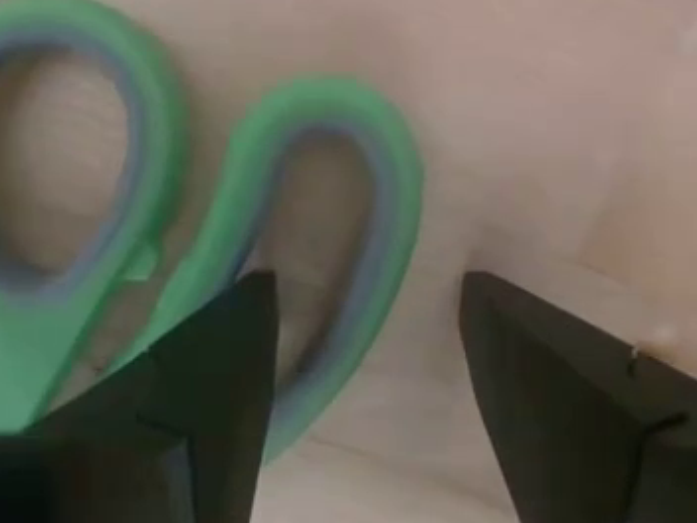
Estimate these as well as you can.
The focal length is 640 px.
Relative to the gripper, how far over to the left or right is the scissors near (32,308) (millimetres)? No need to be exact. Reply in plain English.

The left/right displacement of the scissors near (32,308) relative to the tool tip is 55 millimetres left.

